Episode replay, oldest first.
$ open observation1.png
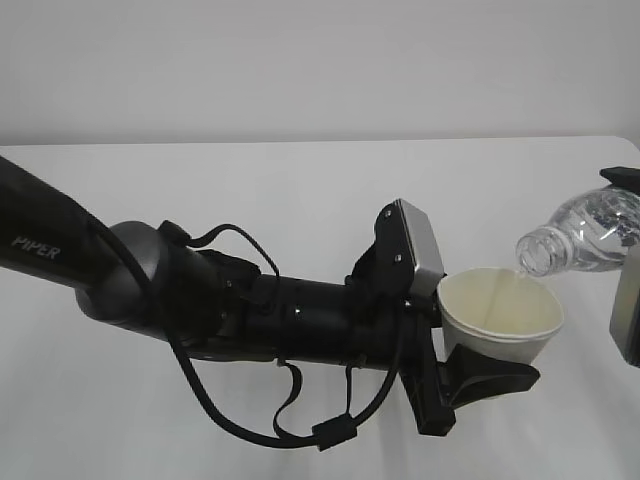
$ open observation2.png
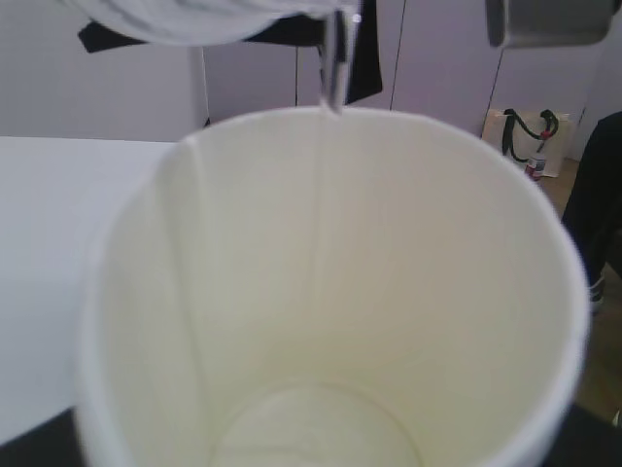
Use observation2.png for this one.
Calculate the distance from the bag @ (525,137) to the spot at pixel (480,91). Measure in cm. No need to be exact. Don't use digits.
thirty centimetres

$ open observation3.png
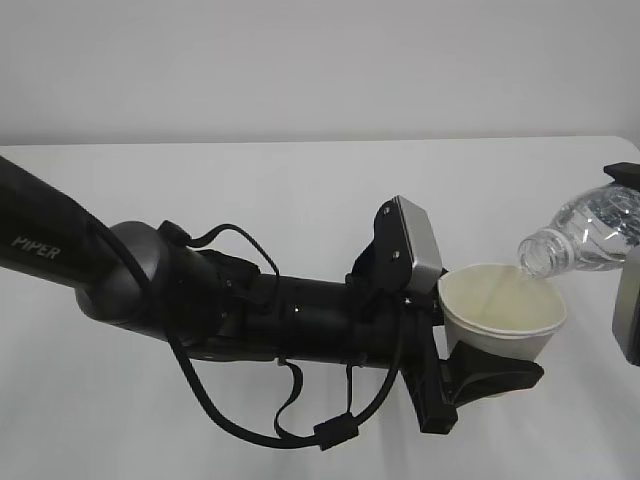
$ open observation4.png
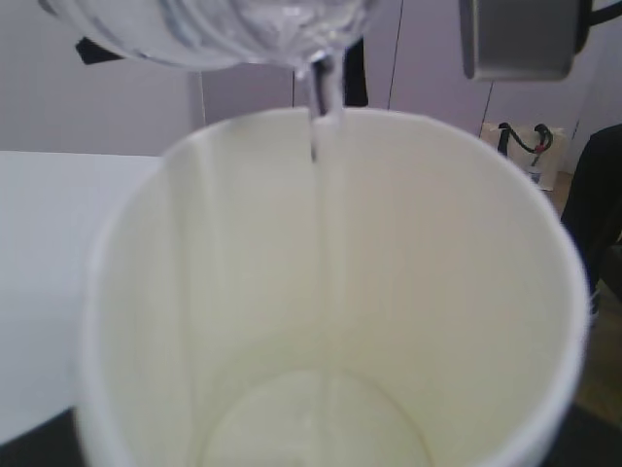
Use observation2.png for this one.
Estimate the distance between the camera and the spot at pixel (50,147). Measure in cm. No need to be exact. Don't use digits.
forty-six centimetres

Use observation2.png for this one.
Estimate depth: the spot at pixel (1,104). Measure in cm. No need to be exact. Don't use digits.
seventy-five centimetres

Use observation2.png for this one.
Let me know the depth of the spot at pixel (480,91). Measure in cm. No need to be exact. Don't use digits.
one hundred ninety-six centimetres

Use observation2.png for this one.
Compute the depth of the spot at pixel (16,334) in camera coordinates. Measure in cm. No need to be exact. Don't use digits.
twenty-seven centimetres

